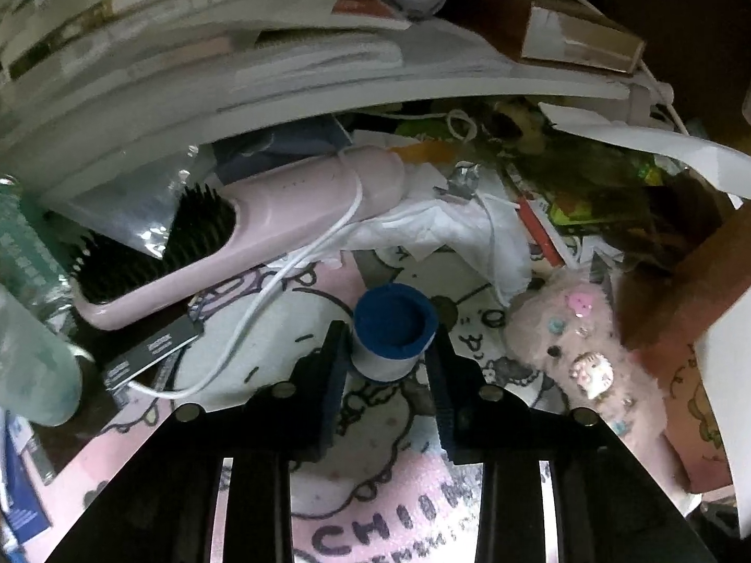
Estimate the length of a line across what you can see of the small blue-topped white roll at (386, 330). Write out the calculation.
True size ≈ 2.8 cm
Edge pixels: (353, 314), (425, 350)
Size in the image = √((425 − 353)² + (350 − 314)²) = 80 px
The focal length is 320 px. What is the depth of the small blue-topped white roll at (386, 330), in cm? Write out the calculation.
Depth = focal length × true size / size in the image = 320 × 2.8 / 80 = 11.2 cm
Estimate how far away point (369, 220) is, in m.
0.17
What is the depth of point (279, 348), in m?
0.14
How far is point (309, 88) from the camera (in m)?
0.13
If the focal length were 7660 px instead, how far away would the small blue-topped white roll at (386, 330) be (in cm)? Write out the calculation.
Depth = focal length × true size / size in the image = 7660 × 2.8 / 80 = 268.1 cm
